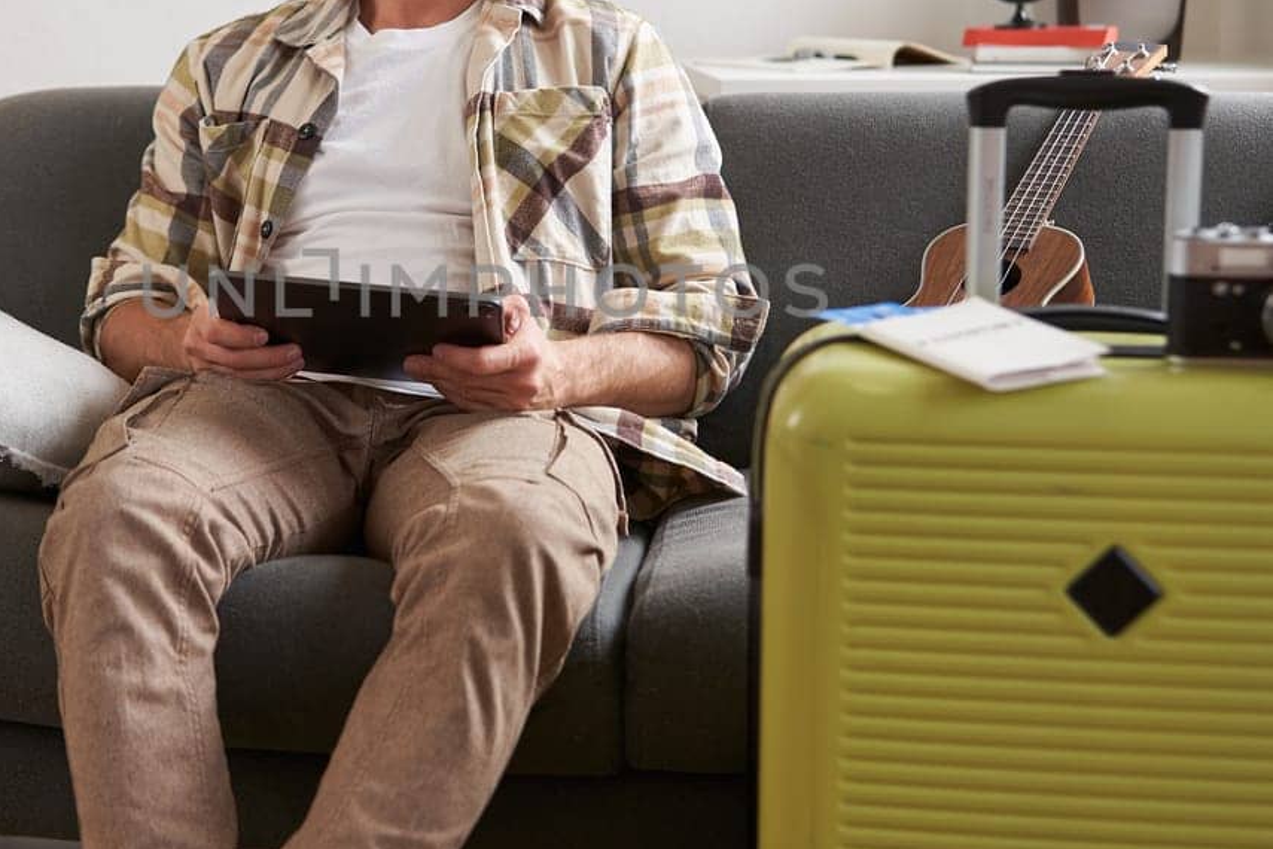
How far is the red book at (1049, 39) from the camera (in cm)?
288.5
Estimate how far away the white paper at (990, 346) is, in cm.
134.2
